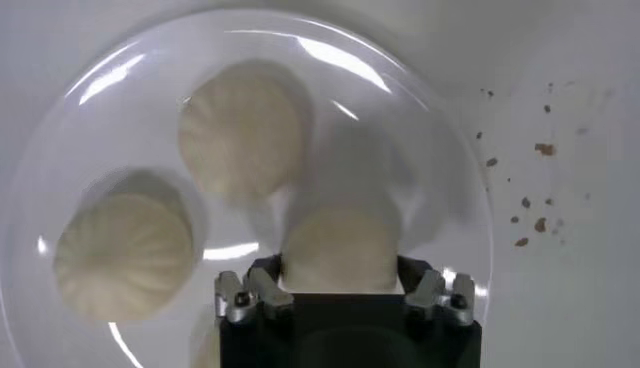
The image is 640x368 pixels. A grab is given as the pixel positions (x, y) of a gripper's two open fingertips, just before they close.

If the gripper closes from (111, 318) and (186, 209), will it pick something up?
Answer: Yes

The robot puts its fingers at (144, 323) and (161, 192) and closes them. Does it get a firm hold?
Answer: Yes

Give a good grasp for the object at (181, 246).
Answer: [[87, 196], [176, 305]]

